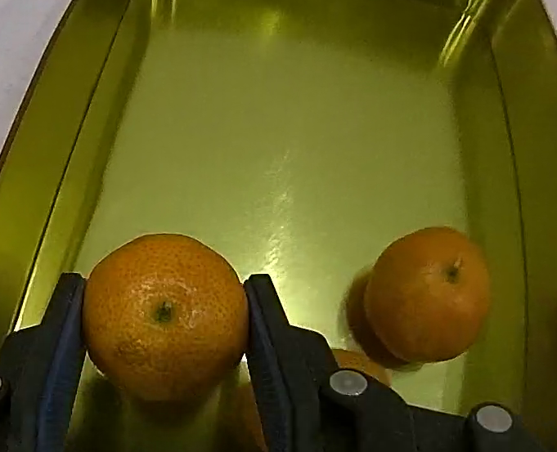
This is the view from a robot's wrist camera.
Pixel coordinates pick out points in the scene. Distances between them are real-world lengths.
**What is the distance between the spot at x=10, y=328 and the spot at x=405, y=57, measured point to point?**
0.189 metres

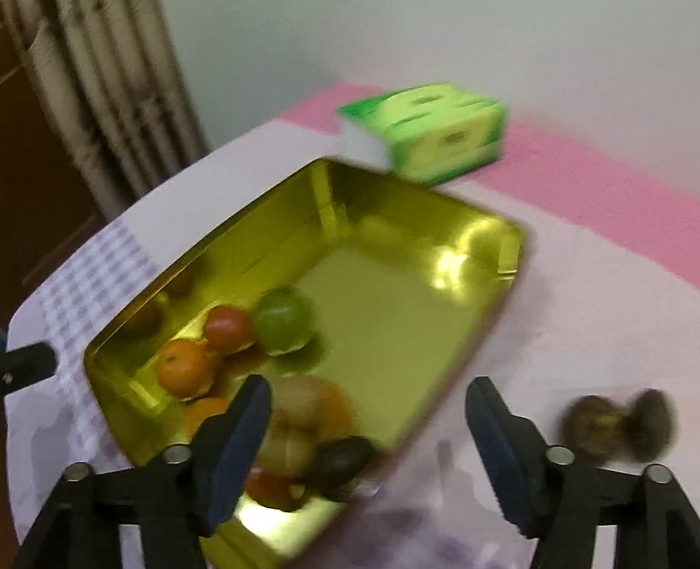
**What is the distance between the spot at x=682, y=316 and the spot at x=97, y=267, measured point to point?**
0.522 metres

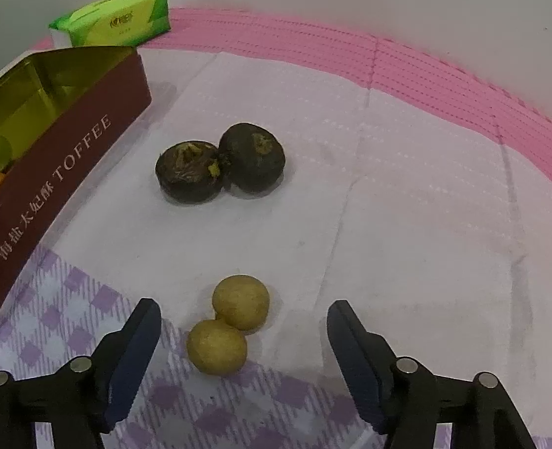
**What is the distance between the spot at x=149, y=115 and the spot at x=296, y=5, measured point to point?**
0.273 metres

